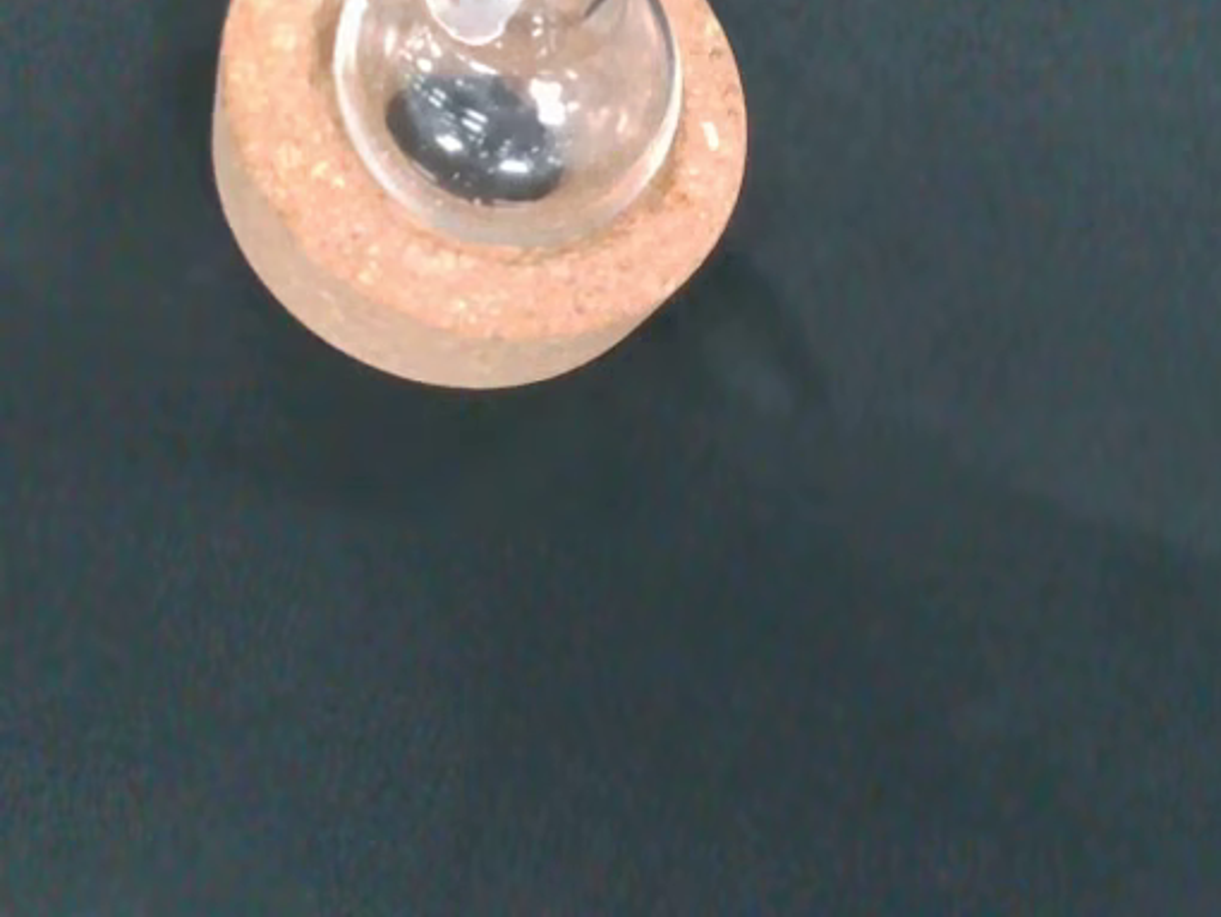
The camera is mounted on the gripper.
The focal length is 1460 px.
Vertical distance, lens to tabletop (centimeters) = 23
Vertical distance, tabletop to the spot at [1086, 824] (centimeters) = 0
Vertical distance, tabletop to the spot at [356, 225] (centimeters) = 3
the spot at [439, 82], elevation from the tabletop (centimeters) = 4
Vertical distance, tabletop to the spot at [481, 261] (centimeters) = 3
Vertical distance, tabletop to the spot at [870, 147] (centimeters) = 0
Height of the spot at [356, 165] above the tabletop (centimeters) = 3
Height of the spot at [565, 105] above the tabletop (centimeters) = 4
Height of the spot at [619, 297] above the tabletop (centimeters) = 3
